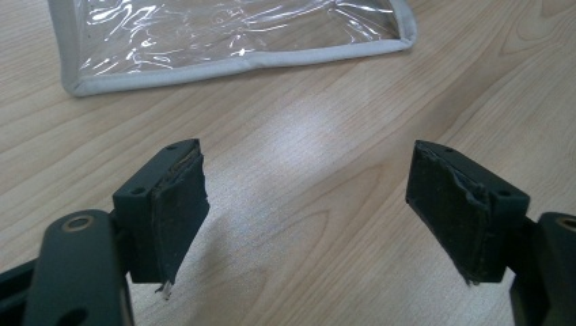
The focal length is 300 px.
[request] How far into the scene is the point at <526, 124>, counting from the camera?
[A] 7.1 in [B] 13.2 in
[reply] [A]
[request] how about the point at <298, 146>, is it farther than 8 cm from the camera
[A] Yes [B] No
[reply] [A]
